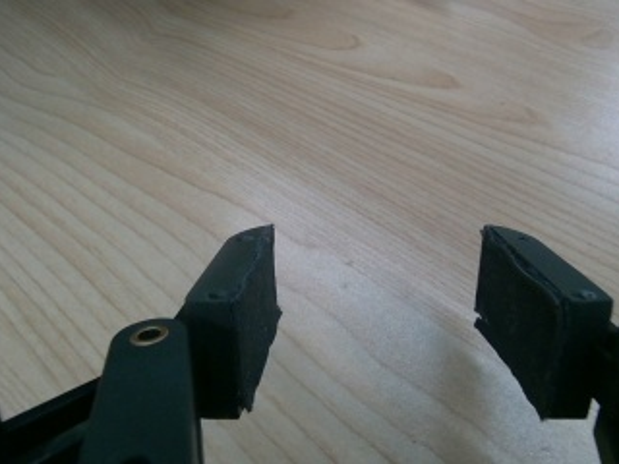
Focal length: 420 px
Question: Depth-wise, how much farther is the spot at (12, 219) than the spot at (530, 289)?
(A) 9.0 cm (B) 29.8 cm (C) 16.4 cm
Answer: A

